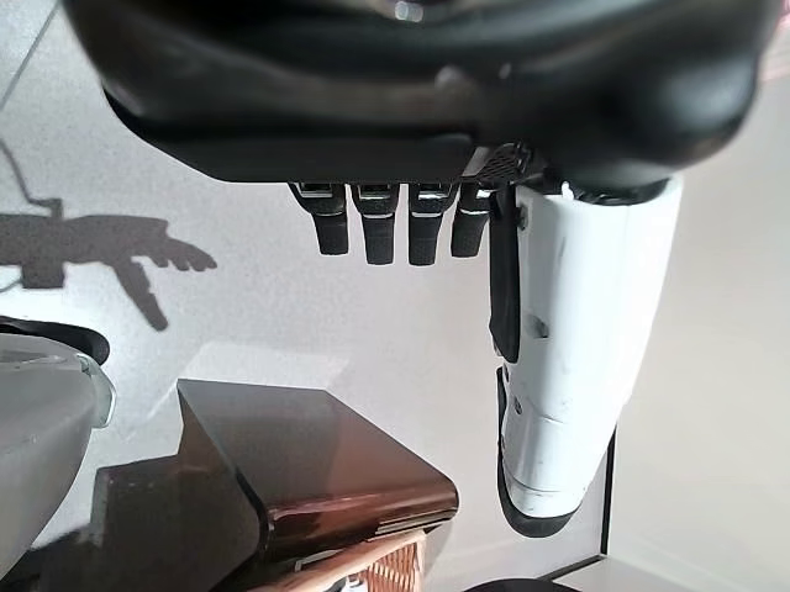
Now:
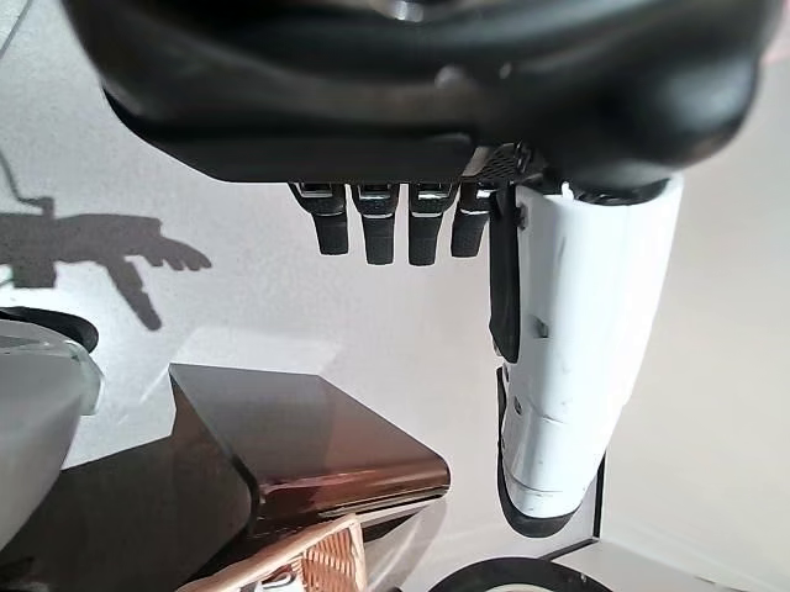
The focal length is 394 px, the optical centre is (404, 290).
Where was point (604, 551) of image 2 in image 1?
[611, 569]
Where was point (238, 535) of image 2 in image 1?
[245, 561]
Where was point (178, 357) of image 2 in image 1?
[186, 372]
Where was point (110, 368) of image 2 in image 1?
[120, 383]
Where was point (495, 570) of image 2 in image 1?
[505, 590]
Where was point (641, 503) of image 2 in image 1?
[650, 520]
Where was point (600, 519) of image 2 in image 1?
[607, 535]
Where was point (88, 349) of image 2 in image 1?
[99, 362]
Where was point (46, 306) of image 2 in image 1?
[58, 319]
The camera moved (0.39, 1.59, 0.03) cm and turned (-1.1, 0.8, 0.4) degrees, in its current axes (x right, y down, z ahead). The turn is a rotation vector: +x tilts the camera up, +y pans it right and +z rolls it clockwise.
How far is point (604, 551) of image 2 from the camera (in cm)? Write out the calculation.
Match in image 1: (611, 569)
Lens distortion: small
With the camera's turn undone = (611, 569) rotated by (1.1, -0.8, -0.4) degrees = (603, 554)
Shift in y = 554 - 551 = 3 px, too small to triangulate
Depth ≈ 146.2 cm
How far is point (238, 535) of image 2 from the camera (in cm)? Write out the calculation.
Match in image 1: (245, 561)
Lens distortion: small
With the camera's turn undone = (245, 561) rotated by (1.1, -0.8, -0.4) degrees = (243, 553)
Shift in y = 553 - 535 = 18 px
Pixels from centre = 553 - 290 = 263 px
Depth = (focal length × move down - pixels from centre × move ahead) / shift = (394 × 1.59 - 263 × 0.03) / 18 = (626.46 - 7.89) / 18 = 618.57 / 18 = 34.4 cm
